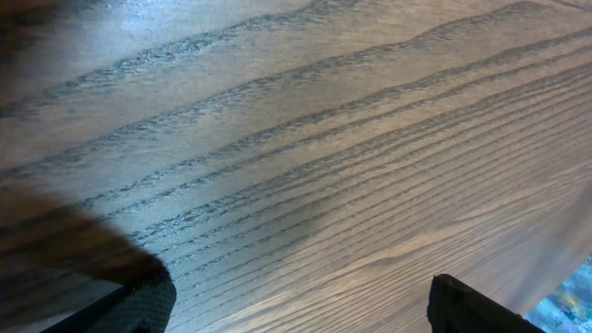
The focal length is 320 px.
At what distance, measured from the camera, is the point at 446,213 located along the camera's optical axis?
18.9 cm

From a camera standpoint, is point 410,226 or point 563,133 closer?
point 410,226

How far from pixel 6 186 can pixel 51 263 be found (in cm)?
2.2

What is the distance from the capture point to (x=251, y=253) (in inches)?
4.43

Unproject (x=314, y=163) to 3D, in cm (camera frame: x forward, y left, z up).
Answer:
(10.8, -0.6, 0.1)

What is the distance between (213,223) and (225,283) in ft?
0.093

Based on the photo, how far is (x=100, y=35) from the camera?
61 mm

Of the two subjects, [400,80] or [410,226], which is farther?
[410,226]

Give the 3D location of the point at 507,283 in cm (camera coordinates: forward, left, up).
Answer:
(39.5, -26.5, -14.6)

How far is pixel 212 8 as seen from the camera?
0.228ft

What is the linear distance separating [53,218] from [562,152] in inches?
13.00

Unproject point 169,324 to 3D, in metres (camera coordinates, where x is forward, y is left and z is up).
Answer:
(0.107, 0.042, -0.053)

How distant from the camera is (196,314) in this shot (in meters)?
0.112

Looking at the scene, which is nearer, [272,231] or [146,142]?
[146,142]

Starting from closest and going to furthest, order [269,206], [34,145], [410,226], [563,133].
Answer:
1. [34,145]
2. [269,206]
3. [410,226]
4. [563,133]

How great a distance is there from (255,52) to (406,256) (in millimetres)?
153

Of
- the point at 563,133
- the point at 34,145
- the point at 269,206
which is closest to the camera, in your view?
the point at 34,145

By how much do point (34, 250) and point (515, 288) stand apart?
54.7cm

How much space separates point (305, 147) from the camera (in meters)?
0.103

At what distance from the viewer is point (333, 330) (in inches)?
7.04

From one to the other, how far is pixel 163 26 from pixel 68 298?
2.83 inches

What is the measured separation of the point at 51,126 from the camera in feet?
0.208

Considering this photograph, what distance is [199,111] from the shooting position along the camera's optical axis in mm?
79
